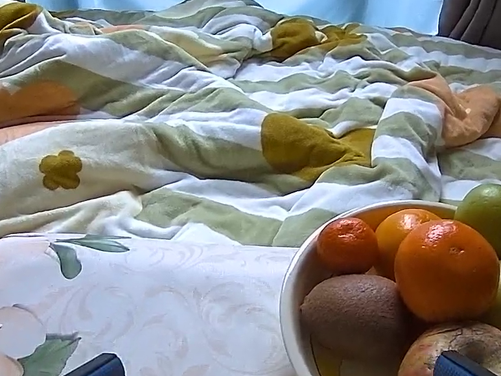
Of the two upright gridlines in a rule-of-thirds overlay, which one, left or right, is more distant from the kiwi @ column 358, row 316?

left

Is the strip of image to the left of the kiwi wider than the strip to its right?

yes

